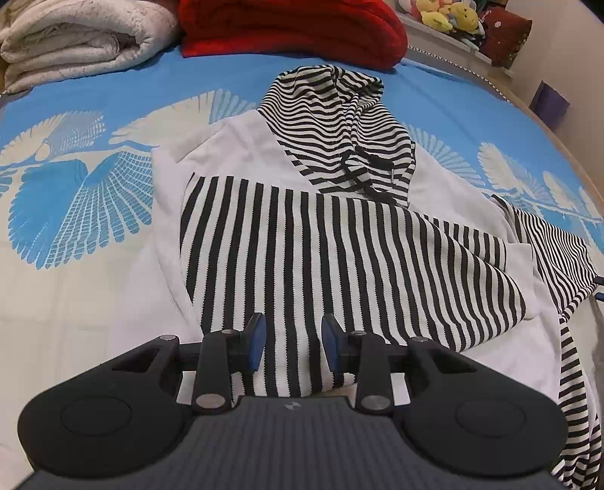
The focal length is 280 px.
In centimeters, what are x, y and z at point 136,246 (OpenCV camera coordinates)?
(-14.3, -0.5, 22.3)

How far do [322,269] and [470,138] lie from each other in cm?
50.2

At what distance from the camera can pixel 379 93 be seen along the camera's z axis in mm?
464

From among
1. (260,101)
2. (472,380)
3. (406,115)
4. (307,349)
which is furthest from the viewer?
(406,115)

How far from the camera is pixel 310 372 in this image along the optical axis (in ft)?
0.563

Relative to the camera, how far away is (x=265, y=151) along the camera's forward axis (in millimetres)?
303

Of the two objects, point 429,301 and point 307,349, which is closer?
point 307,349

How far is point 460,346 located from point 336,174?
8.66 inches

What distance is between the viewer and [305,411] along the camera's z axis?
5.7 centimetres

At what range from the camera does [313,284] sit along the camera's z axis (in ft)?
0.715

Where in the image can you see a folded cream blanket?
(76, 41)

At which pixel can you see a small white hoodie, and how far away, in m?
(234, 154), 0.292 m

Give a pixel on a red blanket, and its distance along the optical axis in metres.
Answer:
[290,29], 0.499 metres

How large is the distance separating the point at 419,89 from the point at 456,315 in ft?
2.036

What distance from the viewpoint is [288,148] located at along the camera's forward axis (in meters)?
0.316

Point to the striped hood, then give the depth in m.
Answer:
(332, 124), 0.367 m

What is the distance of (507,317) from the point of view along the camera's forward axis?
0.225m

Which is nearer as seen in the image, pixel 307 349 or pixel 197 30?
pixel 307 349

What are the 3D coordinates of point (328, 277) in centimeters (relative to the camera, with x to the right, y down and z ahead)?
(2.6, 2.1, 22.3)

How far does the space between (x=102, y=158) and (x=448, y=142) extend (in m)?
0.561

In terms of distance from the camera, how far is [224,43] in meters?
0.497
